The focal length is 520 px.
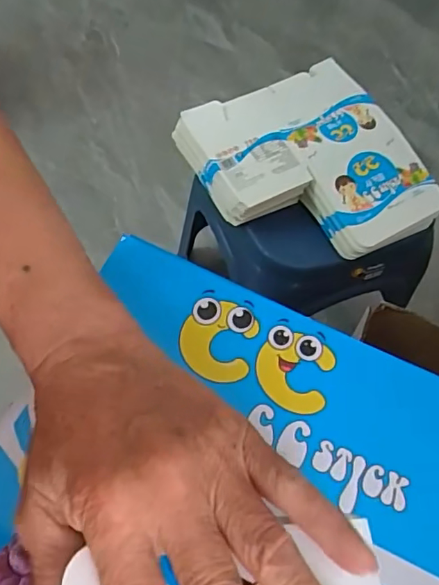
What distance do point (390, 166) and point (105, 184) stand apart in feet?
2.482

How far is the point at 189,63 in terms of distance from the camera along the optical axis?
5.216 ft

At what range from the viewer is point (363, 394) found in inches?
12.51

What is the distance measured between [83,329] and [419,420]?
0.674ft

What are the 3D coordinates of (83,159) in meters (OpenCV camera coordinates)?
(-0.327, -0.320, 1.218)

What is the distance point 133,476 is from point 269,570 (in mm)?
58

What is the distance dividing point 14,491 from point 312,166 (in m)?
0.491

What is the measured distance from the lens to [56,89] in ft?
4.691

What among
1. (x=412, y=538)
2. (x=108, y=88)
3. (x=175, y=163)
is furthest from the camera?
(x=108, y=88)

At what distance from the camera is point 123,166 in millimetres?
1224

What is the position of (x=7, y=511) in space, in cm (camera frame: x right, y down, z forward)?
(-11.4, 11.7, 27.6)

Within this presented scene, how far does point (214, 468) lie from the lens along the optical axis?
20.2 centimetres

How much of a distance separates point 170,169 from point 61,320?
3.262 feet

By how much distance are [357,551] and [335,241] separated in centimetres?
48.8

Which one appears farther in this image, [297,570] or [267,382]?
[267,382]

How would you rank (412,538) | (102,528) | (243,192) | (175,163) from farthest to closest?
(175,163), (243,192), (412,538), (102,528)

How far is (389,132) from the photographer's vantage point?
66.8cm

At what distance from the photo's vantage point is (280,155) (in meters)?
0.635

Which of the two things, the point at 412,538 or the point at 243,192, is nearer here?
the point at 412,538

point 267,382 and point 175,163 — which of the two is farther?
point 175,163

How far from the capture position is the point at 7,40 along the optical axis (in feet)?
4.858

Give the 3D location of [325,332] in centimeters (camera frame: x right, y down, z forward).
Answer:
(6.8, 2.6, 33.4)

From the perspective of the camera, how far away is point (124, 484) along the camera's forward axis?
0.182m
